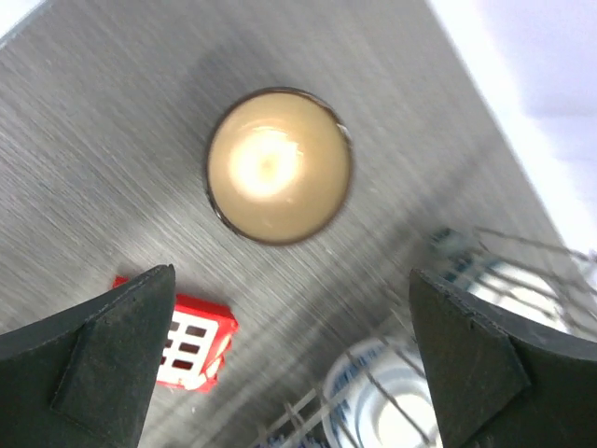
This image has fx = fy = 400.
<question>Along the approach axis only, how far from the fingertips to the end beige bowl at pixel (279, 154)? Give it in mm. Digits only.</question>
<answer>157</answer>
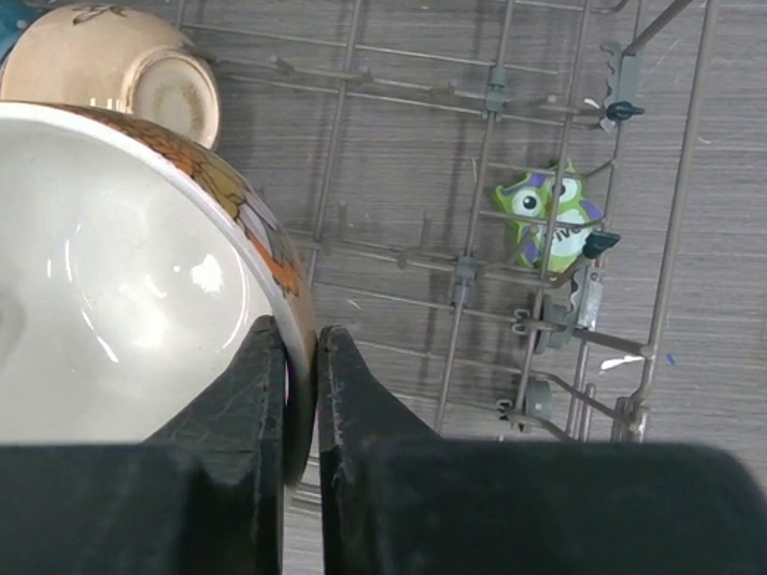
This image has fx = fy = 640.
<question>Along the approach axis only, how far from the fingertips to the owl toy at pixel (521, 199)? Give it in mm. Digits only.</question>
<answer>193</answer>
